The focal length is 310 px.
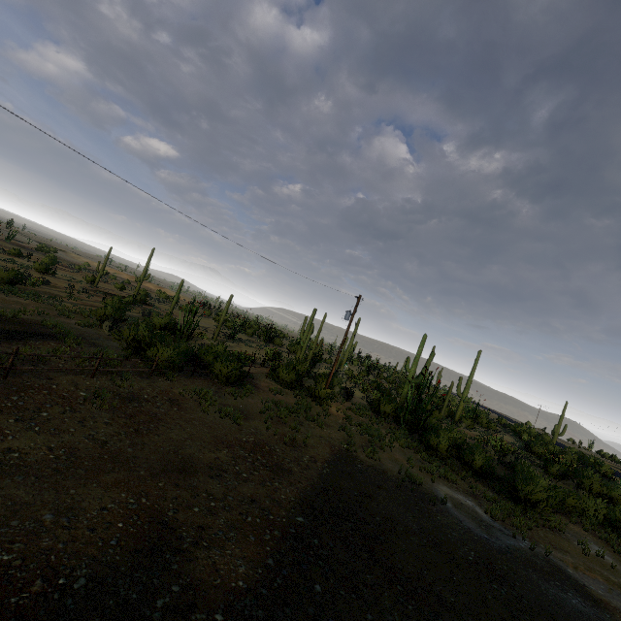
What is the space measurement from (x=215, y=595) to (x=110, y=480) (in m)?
3.25

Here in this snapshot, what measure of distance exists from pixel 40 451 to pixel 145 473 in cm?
212

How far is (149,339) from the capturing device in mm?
15430

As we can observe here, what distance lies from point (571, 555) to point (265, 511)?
43.5 feet

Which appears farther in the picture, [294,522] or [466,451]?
[466,451]

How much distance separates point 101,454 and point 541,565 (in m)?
13.8

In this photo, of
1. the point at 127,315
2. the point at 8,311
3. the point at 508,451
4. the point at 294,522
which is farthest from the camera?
the point at 127,315

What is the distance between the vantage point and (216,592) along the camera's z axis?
15.6 feet

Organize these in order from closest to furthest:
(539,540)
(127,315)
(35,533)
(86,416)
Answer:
1. (35,533)
2. (86,416)
3. (539,540)
4. (127,315)

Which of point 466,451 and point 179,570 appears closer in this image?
point 179,570

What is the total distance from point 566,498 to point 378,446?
470 inches

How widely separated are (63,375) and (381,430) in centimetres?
1785

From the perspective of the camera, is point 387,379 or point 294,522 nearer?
point 294,522

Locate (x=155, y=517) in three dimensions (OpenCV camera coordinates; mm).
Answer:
(-2909, 3894, 5836)

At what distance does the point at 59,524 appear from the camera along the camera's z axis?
4.90 meters

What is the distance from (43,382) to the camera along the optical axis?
31.2 ft

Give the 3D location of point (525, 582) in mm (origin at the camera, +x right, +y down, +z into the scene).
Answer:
(6067, 7684, 8766)

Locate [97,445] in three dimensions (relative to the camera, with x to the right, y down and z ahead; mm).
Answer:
(-5107, 3246, 7445)

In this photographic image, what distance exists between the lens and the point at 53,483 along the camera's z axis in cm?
578

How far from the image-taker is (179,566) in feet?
16.4

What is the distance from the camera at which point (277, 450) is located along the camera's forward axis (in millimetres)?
11406

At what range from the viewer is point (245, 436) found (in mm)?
11484

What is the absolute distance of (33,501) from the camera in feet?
17.1
